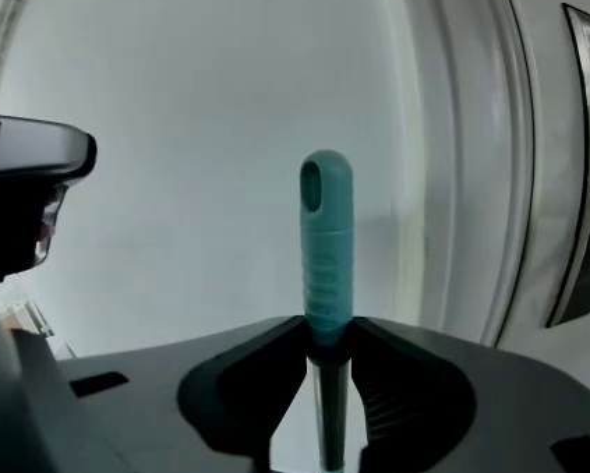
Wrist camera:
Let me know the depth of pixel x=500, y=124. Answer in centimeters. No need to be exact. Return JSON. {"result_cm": 9}
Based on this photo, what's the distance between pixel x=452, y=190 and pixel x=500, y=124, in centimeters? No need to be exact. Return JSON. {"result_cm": 6}
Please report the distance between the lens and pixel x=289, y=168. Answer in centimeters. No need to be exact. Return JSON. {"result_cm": 16}
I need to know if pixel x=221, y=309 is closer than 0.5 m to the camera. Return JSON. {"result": true}
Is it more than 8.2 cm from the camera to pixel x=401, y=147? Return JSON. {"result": true}
